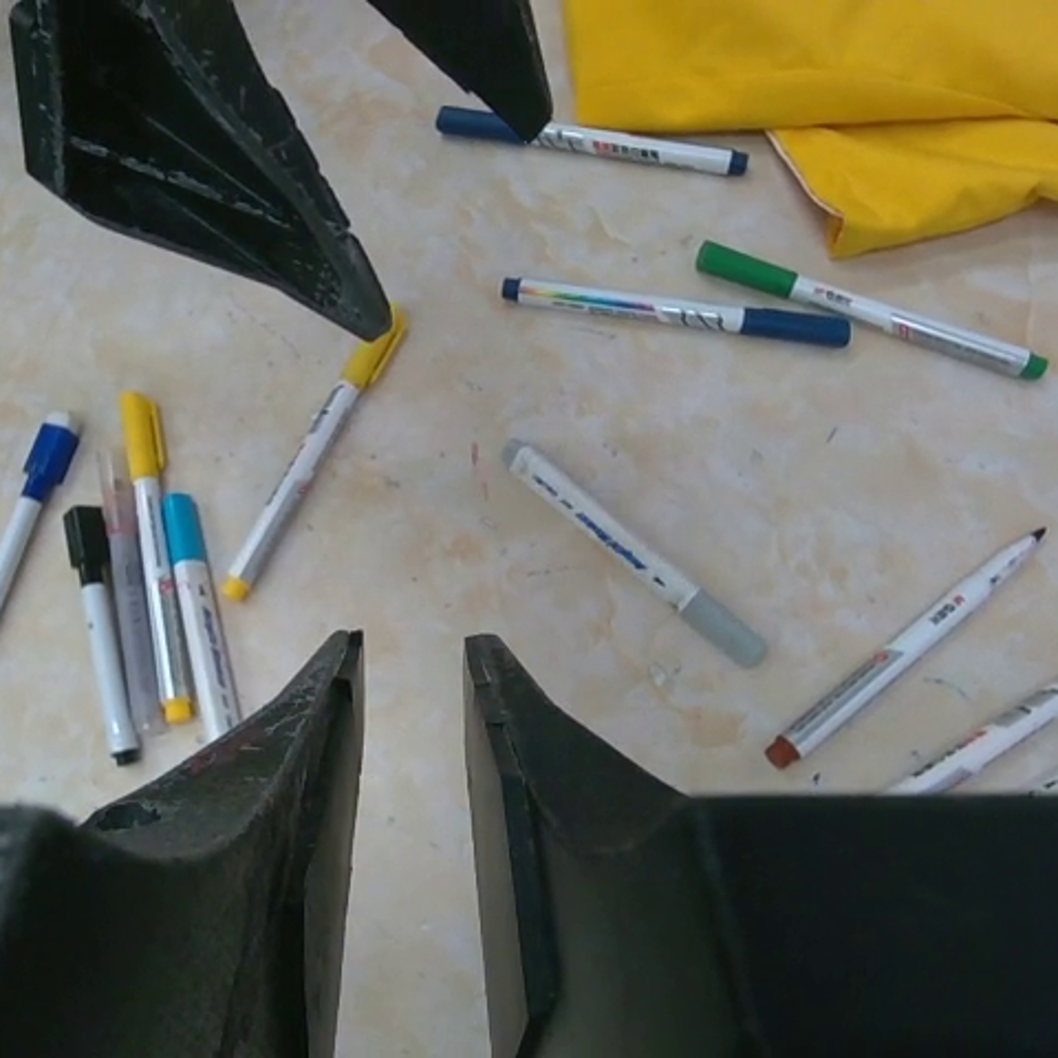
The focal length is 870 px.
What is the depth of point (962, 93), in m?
0.353
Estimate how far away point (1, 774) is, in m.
0.328
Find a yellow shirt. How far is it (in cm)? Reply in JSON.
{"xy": [926, 120], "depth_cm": 36.6}
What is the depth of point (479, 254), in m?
0.383
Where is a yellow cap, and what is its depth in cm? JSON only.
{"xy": [142, 424], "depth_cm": 36.1}
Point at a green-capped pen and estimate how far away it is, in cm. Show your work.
Location: (1003, 358)
Opposite edges: (700, 255), (1042, 370)
Size in pixels = √((1042 − 700)² + (370 − 255)²) = 361 px
Actual size ≈ 13.9 cm
Depth = focal length × actual size / size in pixels = 870 × 13.9 / 361 = 33.5 cm
